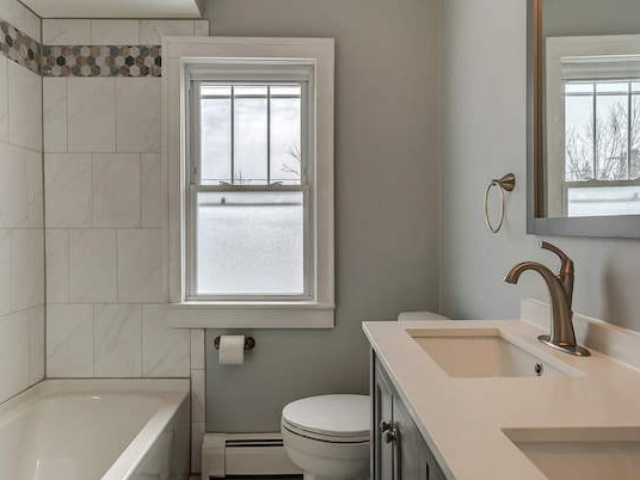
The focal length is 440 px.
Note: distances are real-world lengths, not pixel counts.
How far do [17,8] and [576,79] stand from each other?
233 cm

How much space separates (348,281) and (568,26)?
1.43 metres

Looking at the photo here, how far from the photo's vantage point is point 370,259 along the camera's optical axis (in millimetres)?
2266

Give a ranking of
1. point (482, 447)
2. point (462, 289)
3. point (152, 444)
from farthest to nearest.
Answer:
point (462, 289) > point (152, 444) > point (482, 447)

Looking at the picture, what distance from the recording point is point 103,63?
220 centimetres

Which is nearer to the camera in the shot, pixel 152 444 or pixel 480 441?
pixel 480 441

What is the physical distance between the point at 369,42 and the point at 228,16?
72 cm

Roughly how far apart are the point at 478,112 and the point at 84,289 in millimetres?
2033

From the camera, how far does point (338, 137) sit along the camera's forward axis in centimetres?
224

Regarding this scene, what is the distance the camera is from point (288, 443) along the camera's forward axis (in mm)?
1800

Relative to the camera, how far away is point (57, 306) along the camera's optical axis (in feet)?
7.34

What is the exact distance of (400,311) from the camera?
2270mm

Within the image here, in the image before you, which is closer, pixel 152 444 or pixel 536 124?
pixel 536 124

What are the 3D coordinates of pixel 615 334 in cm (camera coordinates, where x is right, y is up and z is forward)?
(65, -21, 99)

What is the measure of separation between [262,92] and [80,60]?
92cm

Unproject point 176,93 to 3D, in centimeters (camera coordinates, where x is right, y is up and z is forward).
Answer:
(-72, 73, 219)

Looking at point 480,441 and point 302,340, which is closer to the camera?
point 480,441

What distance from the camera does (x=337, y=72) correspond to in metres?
2.24

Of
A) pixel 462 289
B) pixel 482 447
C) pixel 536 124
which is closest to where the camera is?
pixel 482 447

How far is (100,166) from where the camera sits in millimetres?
2218

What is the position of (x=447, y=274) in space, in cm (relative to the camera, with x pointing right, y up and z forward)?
(62, -17, 218)

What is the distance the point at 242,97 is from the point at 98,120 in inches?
28.9

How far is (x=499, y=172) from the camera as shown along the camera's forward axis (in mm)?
1598
